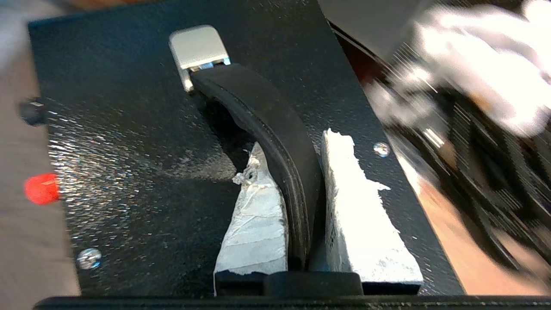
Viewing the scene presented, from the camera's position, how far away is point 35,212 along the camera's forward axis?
45.0 cm

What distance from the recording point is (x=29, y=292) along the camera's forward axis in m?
0.41

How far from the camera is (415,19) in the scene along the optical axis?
0.28m

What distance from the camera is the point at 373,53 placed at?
0.27 m

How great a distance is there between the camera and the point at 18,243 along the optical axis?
17.10 inches

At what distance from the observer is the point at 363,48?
0.27m

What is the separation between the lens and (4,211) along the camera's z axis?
0.45m

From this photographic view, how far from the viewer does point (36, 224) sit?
44.4cm

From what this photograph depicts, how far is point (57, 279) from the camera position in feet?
1.38
